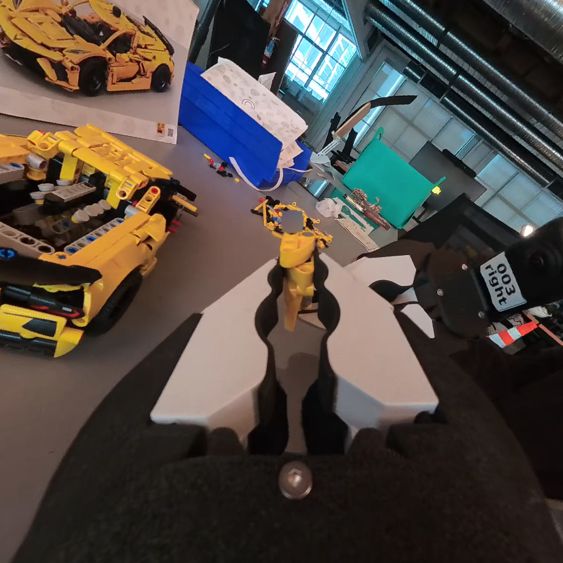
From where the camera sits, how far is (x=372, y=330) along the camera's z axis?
85 millimetres

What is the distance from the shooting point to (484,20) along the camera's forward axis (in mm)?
3652

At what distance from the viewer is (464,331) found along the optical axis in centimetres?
19.8

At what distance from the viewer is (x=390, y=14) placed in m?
4.656

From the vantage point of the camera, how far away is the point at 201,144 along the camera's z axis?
59.3cm

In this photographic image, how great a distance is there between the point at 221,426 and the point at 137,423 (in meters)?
0.018

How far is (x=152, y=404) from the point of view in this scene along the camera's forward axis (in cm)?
6.9

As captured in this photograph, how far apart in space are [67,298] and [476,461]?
172 millimetres

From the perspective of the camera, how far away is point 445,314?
0.198 meters

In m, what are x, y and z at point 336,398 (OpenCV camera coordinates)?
(0.014, 0.029, 0.070)

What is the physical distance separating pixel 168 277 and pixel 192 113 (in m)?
0.472

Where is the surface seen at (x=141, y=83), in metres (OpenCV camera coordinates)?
(-0.186, -0.269, 0.403)

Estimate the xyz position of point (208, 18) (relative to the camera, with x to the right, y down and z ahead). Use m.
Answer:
(-0.166, -0.618, 0.687)

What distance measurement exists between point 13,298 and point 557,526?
0.460m

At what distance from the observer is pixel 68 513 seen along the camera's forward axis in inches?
2.03

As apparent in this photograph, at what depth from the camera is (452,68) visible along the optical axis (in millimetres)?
4496

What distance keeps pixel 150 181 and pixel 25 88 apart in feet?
0.644

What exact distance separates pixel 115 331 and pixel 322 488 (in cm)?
18.9
